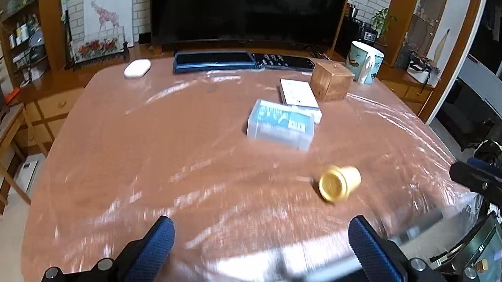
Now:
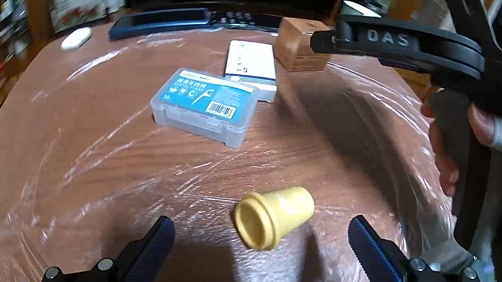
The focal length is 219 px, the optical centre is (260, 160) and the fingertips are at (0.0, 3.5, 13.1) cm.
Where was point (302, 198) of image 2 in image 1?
[354, 172]
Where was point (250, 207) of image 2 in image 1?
[331, 175]
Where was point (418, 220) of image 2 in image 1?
[422, 191]
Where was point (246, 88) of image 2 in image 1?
[306, 114]
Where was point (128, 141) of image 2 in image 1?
[230, 147]
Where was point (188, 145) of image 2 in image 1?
[274, 150]
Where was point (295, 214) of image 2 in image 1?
[352, 182]
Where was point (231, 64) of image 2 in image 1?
[288, 97]
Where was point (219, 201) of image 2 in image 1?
[304, 180]
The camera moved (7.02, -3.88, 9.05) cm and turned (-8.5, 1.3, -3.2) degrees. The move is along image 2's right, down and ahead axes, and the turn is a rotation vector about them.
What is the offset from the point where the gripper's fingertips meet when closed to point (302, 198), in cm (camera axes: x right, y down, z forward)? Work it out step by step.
In image 1: (354, 172)
Lens distortion: small
Without the rotation = (354, 172) rotated by (8.5, -1.3, 3.2) degrees = (348, 145)
Parallax in y = 145 - 198 = -53 px
Pixels from centre = 145 - 160 = -15 px
Depth = (focal length * move down - pixels from centre * move ahead) / parallax = (219 * (-3.88) - (-15) * 9.05) / (-53) = (-849.72 - (-135.75)) / (-53) = -713.97 / (-53) = 13.5 cm
Right of the camera = (x - centre x) * depth / focal length = (302 - 260) * 13.5 / 219 = 2.6 cm
Down from the camera = (y - centre y) * depth / focal length = (198 - 160) * 13.5 / 219 = 2.3 cm
From the fingertips = (right, down, depth) - fingertips = (2.6, 2.3, 13.5) - (0.0, 3.5, 13.1) = (2.6, -1.2, 0.4) cm
Would the fingertips close on that exact spot? maybe
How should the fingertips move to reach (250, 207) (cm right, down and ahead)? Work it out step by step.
In image 1: (331, 175)
Lens distortion: small
Without the rotation = (331, 175) rotated by (8.5, -1.3, 3.2) degrees = (325, 146)
Parallax in x = 325 - 250 = 75 px
Pixels from centre = 325 - 260 = 65 px
Depth = (focal length * move right - pixels from centre * move ahead) / parallax = (219 * 7.02 - 65 * 9.05) / 75 = (1537.38 - 588.25) / 75 = 949.13 / 75 = 12.7 cm
Right of the camera = (x - centre x) * depth / focal length = (250 - 260) * 12.7 / 219 = -0.6 cm
Down from the camera = (y - centre y) * depth / focal length = (207 - 160) * 12.7 / 219 = 2.7 cm
From the fingertips = (right, down, depth) - fingertips = (-0.6, 2.7, 12.7) - (0.0, 3.5, 13.1) = (-0.6, -0.8, -0.4) cm
Would the fingertips close on that exact spot? yes
